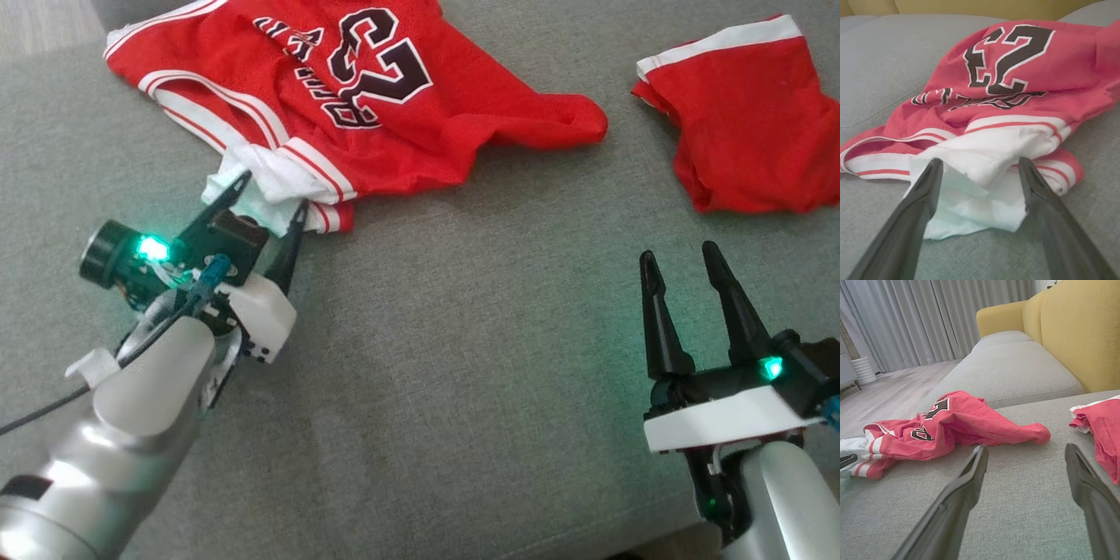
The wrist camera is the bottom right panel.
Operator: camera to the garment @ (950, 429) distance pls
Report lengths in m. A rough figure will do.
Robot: approximately 0.3 meters
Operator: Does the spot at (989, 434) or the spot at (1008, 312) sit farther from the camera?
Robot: the spot at (1008, 312)
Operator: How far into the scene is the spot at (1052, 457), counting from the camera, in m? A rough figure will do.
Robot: approximately 0.2 meters
